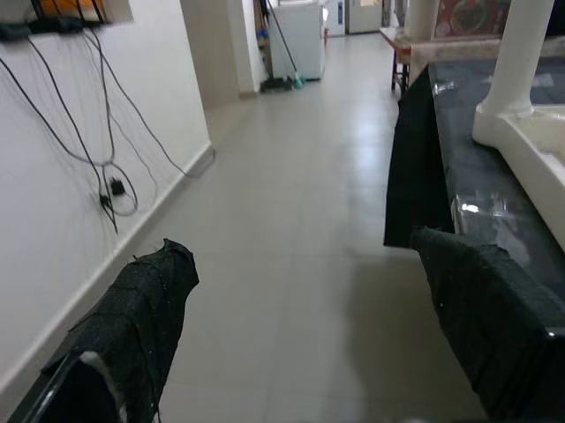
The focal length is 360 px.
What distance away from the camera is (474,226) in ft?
0.957

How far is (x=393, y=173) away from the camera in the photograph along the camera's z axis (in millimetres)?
895

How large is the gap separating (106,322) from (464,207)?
31.4cm

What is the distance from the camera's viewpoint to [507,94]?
1.210 feet

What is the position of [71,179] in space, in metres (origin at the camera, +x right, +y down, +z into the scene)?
(-0.675, -0.103, 1.100)

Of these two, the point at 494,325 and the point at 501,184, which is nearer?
the point at 494,325

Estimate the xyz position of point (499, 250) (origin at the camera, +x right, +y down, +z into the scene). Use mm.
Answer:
(46, 8, 78)

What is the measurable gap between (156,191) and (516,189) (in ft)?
4.840

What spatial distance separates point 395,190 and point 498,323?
0.867 m

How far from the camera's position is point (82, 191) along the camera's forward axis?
3.758 feet

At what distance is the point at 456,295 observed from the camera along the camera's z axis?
83 millimetres

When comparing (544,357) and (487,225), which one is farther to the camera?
(487,225)

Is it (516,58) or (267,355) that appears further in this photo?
(267,355)

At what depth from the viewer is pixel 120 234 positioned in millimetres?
1337

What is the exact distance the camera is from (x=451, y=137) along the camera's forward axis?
43.9 cm

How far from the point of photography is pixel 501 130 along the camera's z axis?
1.235ft

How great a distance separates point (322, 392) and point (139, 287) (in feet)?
2.963

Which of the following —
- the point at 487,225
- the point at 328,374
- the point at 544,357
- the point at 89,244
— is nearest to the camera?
the point at 544,357

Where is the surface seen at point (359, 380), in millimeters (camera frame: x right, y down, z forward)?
(176, 415, 879)

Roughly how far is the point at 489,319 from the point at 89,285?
4.339 ft

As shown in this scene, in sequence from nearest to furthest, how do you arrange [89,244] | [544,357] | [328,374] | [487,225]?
[544,357] → [487,225] → [328,374] → [89,244]

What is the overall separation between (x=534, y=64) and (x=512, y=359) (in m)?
0.386

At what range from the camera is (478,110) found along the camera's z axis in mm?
404
